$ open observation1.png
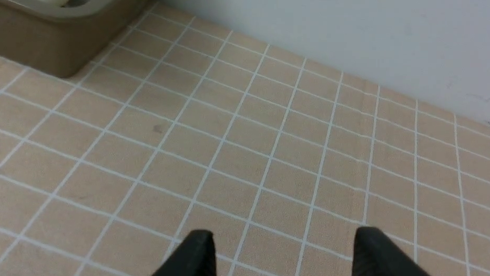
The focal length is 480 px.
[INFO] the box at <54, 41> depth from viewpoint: 41.4 centimeters
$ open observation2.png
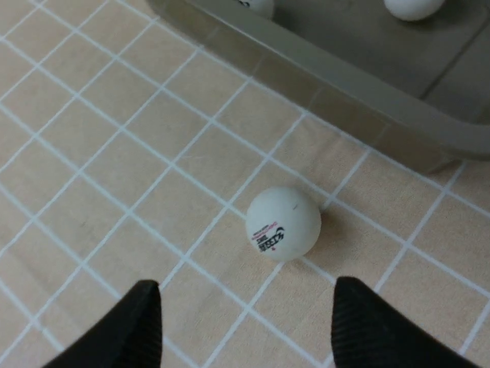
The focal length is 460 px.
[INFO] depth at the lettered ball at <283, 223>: 23.4 centimeters
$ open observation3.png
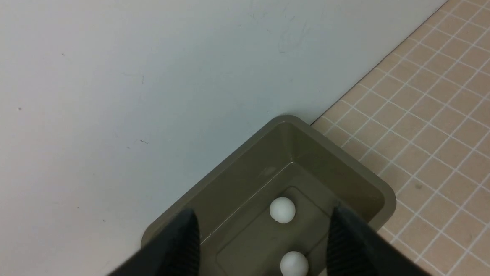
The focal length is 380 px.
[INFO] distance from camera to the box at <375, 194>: 50.5 centimeters
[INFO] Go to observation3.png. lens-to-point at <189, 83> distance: 44.6 centimeters
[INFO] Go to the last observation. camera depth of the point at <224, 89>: 49.2 centimeters
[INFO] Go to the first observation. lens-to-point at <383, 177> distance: 46.7 centimeters
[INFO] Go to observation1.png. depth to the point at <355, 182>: 45.2 centimeters
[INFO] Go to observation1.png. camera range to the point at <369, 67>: 57.6 centimeters
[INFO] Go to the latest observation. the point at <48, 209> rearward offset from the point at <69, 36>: 8.9 centimeters
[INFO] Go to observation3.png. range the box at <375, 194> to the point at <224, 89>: 24.4 centimeters
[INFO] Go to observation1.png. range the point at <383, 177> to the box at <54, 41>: 32.6 centimeters
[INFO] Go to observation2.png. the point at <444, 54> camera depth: 30.8 centimeters
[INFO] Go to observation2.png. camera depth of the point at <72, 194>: 30.1 centimeters
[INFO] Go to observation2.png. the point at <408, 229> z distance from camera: 26.4 centimeters
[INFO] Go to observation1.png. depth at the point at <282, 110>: 50.5 centimeters
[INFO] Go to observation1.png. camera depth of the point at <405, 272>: 9.0 centimeters
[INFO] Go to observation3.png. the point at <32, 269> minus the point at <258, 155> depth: -13.4 centimeters
